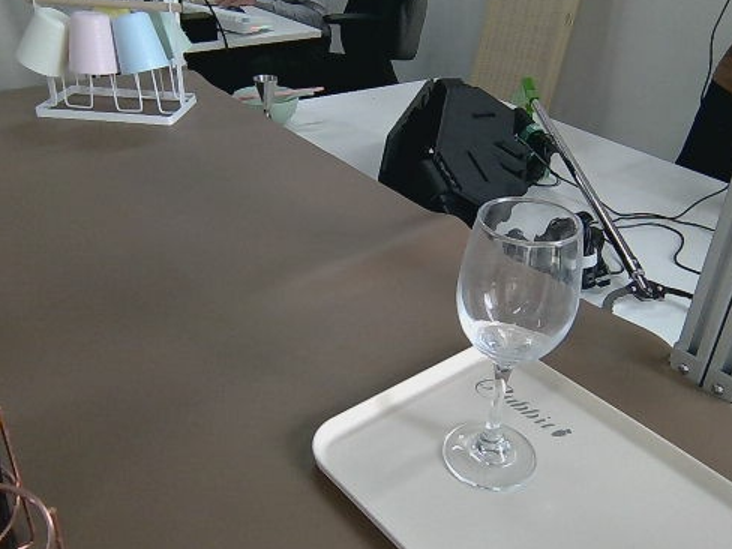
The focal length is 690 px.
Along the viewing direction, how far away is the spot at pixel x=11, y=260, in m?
The camera is 0.747 m from the spot at pixel x=11, y=260.
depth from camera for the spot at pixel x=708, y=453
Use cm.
About 51.9 cm.
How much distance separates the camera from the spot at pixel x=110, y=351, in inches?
Roughly 24.2 in from the viewpoint.
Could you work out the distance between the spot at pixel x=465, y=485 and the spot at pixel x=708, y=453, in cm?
Around 19.3 cm.
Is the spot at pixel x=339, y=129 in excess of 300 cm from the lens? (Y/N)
N
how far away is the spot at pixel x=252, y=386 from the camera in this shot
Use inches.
Close to 22.8 in.
